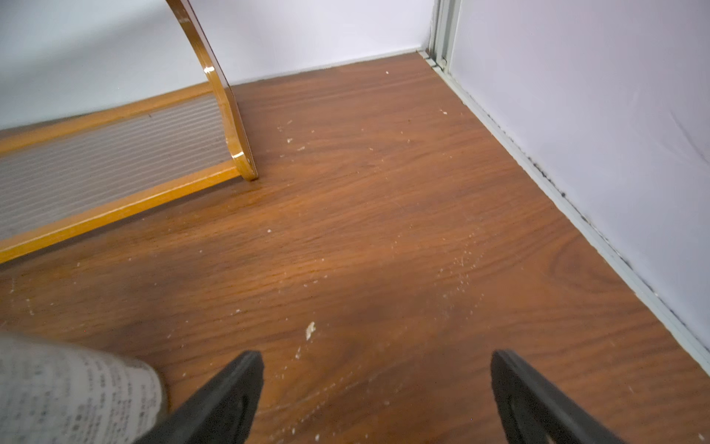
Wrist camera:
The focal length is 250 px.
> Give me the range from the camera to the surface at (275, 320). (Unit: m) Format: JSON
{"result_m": 0.176}
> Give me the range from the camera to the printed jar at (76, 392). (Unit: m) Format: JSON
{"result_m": 0.102}
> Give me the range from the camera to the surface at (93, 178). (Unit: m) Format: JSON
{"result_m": 0.263}
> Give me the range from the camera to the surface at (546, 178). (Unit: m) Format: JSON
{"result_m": 0.277}
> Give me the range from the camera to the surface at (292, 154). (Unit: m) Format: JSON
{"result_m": 0.285}
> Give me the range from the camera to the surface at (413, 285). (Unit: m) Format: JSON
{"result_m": 0.188}
